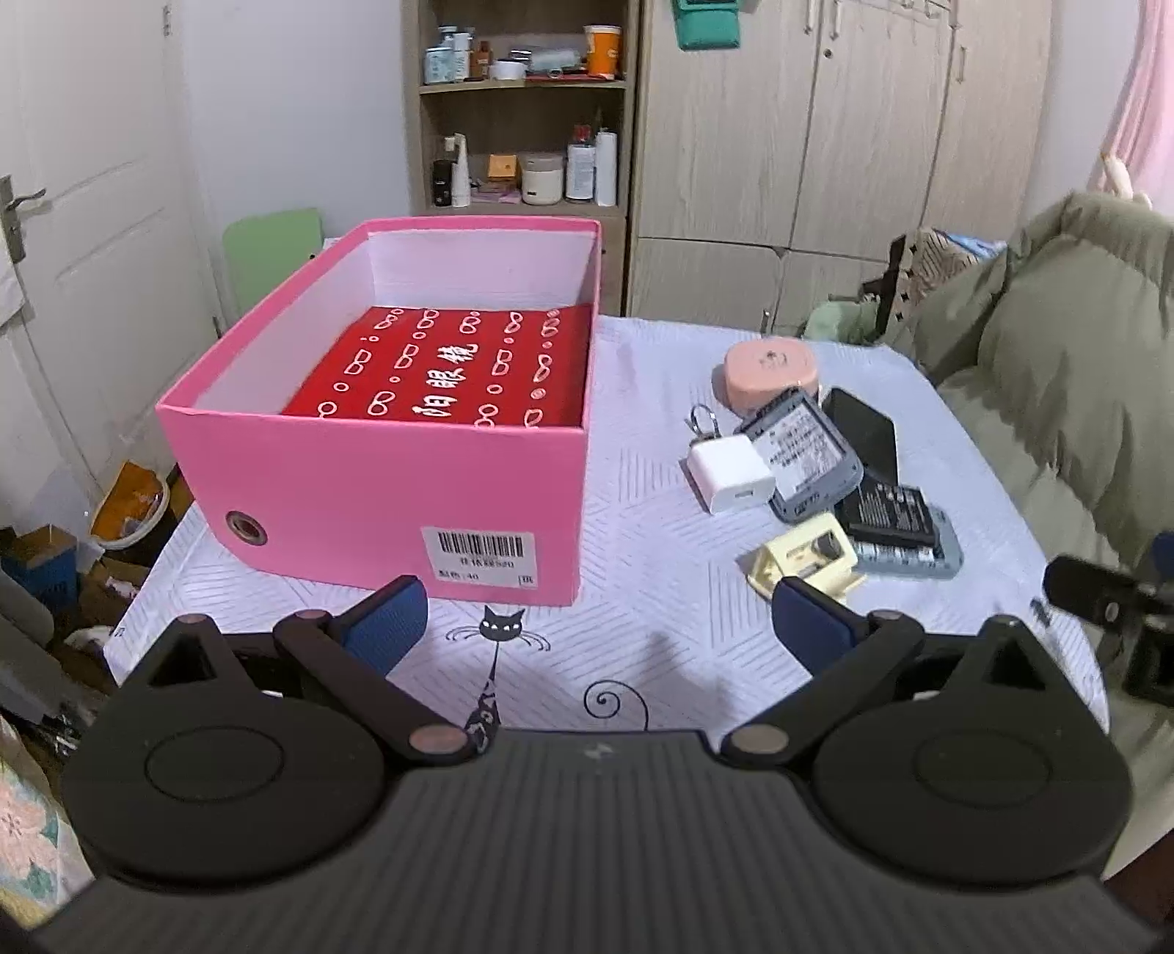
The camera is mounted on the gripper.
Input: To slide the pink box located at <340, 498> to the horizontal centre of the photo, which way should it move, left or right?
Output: right
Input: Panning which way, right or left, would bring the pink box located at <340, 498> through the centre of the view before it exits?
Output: left
